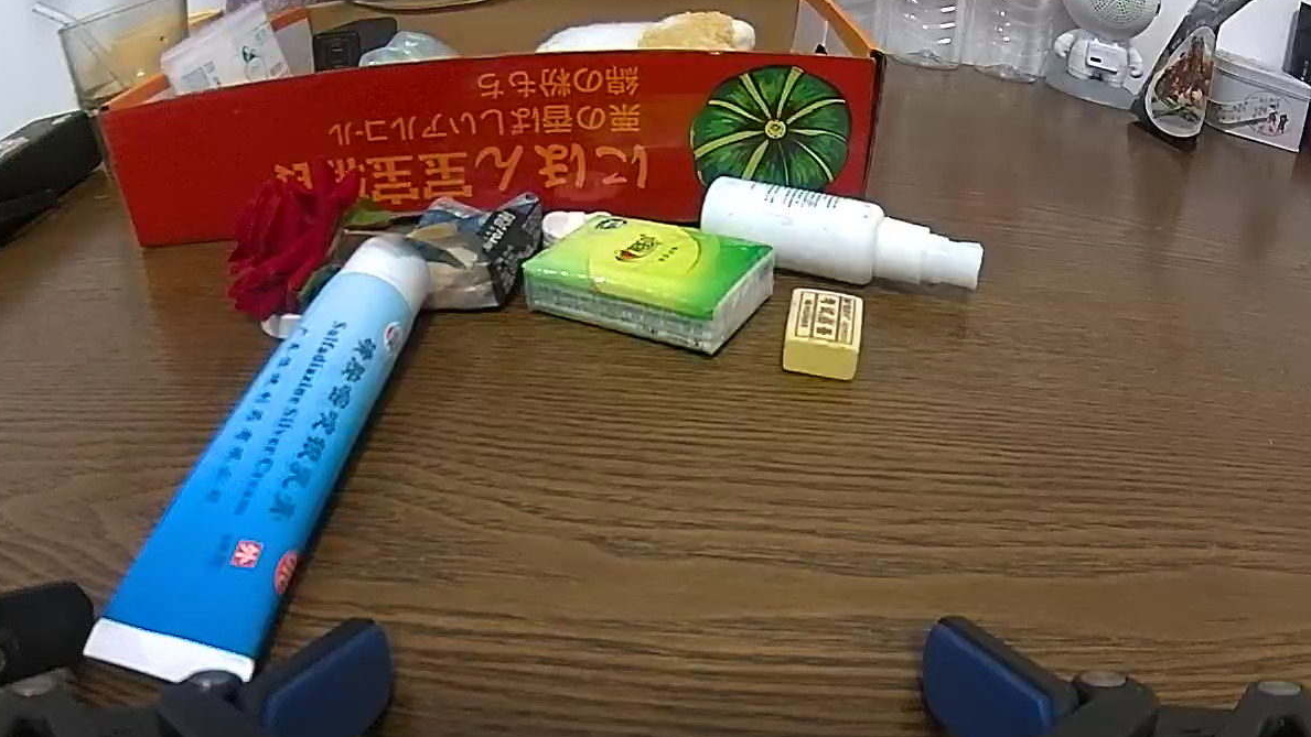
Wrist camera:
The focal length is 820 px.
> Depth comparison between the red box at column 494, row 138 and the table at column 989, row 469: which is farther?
red box
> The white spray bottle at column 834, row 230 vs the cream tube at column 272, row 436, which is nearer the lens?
cream tube
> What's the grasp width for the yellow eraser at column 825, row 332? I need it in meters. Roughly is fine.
0.02
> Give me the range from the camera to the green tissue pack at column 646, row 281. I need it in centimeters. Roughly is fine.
24
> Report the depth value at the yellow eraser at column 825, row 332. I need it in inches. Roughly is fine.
9
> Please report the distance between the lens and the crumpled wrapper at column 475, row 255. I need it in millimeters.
249
